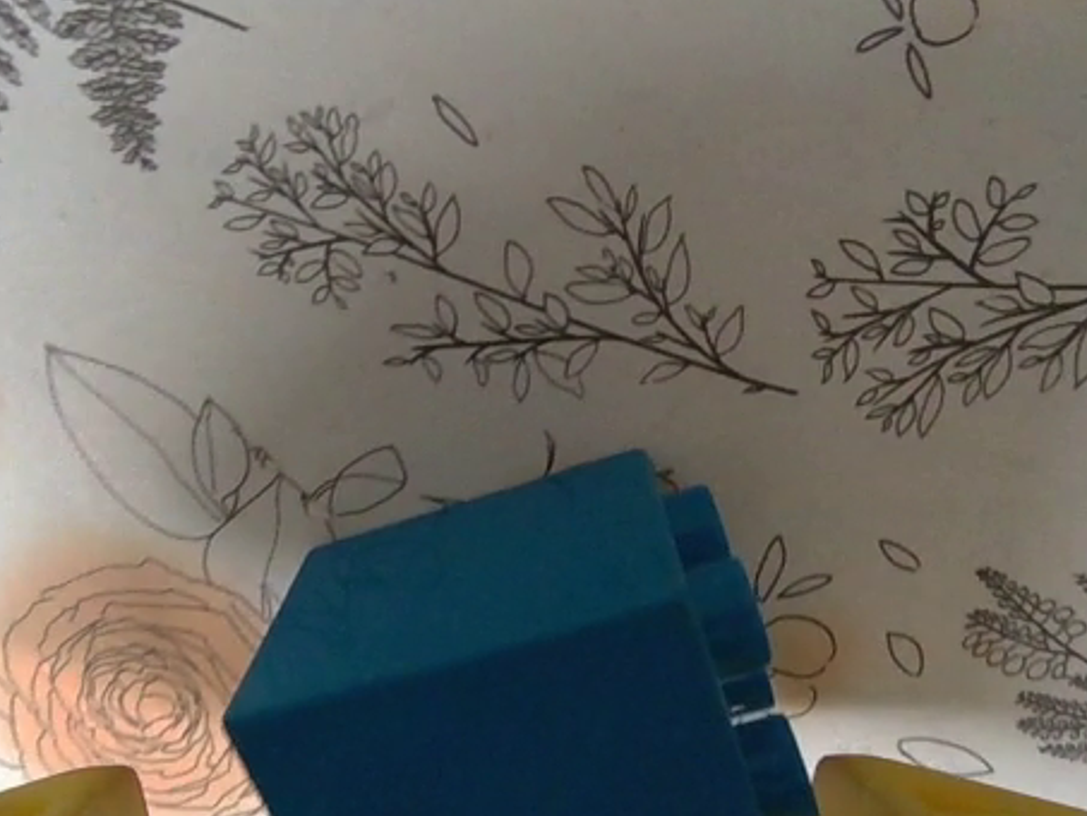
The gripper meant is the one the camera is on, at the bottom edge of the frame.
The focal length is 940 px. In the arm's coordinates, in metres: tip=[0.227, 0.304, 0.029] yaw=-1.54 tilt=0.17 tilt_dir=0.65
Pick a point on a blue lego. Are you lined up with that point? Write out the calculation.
Blue lego: pixel (521, 757)
Going straight down, the gripper lands at: (479, 807)
Gap right in the image ~ 0.005 m
Gap up in the image ~ 0.018 m
Image right, in the arm's axes = (cos(yaw), sin(yaw)) = (cos(-1.54), sin(-1.54)) = (0.031, -1.000)
Image up, in the arm's axes = (-sin(yaw), cos(yaw)) = (1.000, 0.031)
Move = gap right * image right + gap up * image up = 0.005 * (0.031, -1.000) + 0.018 * (1.000, 0.031) = (0.018, -0.004) m
New position = tip + move = (0.227, 0.304) + (0.018, -0.004) = (0.245, 0.300) m
Length of the move = sqrt(0.018**2 + (-0.004)**2) = 0.018 m
Lined up (within 0.02 m)? 0.018 < 0.02, so yes
